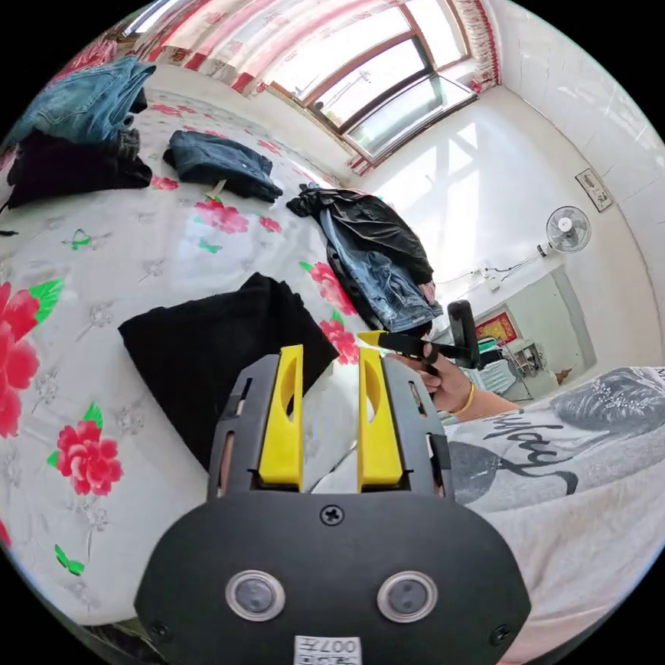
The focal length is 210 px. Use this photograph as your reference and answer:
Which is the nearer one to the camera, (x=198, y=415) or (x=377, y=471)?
(x=377, y=471)

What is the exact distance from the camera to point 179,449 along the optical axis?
14.1 cm

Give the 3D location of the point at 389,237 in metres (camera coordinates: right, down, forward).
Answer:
(0.189, -0.319, 0.672)

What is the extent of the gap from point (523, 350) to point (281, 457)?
223.48 inches

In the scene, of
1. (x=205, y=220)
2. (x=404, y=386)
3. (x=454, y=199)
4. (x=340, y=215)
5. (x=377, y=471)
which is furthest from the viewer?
(x=454, y=199)

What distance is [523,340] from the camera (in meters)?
3.658

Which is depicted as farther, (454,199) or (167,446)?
(454,199)

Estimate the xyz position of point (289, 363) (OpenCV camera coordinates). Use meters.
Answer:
(-0.021, 0.015, 0.104)

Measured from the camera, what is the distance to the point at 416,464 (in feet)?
0.197

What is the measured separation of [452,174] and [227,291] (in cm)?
215.3

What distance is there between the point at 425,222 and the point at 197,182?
1.898 meters

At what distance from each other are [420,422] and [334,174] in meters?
2.468

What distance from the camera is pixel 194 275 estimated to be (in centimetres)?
25.4

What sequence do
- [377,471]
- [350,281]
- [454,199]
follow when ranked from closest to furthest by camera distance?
[377,471] → [350,281] → [454,199]

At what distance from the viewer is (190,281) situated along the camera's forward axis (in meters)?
0.246

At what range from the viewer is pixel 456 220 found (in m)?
1.550

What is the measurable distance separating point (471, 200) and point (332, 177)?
132.7 centimetres

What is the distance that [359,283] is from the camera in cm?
53.4

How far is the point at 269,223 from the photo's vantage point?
477mm

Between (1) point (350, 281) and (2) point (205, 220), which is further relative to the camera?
(1) point (350, 281)

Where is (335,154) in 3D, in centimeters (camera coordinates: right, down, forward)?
(2.0, -171.9, 169.3)

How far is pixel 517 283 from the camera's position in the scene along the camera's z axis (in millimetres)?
1334

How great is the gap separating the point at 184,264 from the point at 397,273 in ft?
1.809
